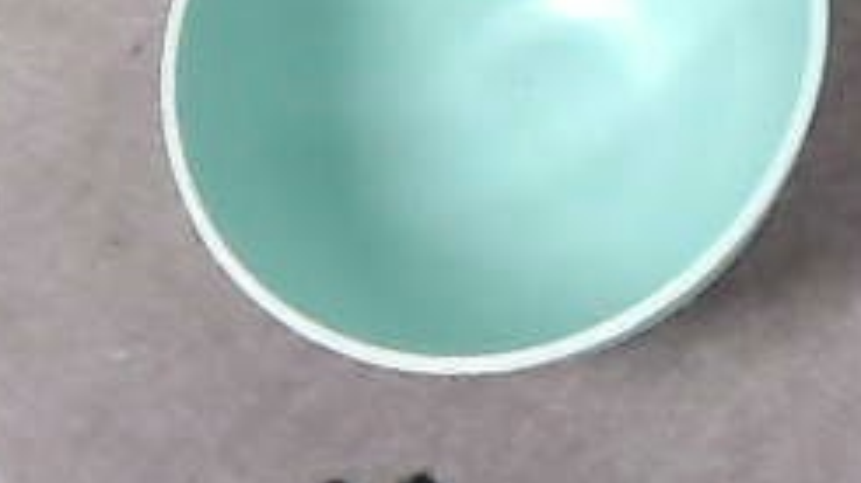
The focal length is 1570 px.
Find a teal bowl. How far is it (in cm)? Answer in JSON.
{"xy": [495, 43], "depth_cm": 33.1}
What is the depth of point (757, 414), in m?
0.294
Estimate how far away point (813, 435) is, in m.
0.289
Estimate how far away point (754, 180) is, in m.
0.270
